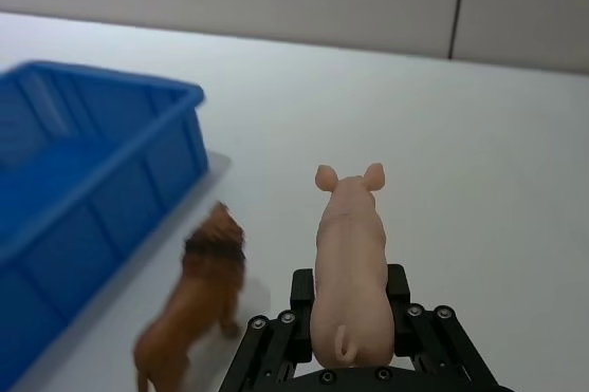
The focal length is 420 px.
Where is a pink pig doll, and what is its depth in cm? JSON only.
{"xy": [349, 239], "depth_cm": 15.6}
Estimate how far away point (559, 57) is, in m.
0.477
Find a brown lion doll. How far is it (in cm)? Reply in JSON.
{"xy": [196, 313], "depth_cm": 19.8}
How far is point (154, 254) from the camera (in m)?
0.285
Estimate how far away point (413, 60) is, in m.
0.513
